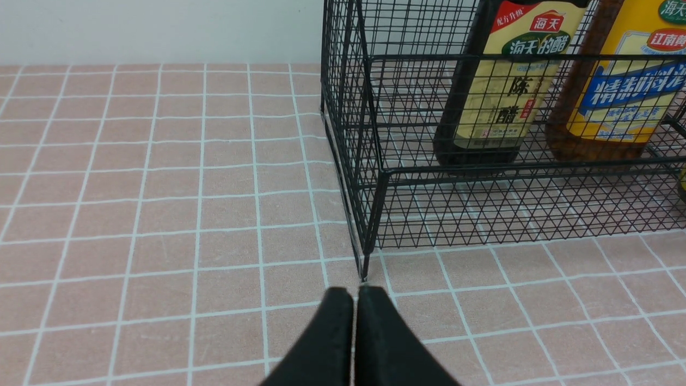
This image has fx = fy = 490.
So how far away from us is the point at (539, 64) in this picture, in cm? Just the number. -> 34.7
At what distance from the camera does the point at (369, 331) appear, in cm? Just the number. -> 9.2
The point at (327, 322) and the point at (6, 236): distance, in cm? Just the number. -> 38.2
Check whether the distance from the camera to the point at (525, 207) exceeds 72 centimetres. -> No
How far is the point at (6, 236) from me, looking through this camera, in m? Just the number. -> 0.379
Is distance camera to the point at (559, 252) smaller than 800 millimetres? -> Yes
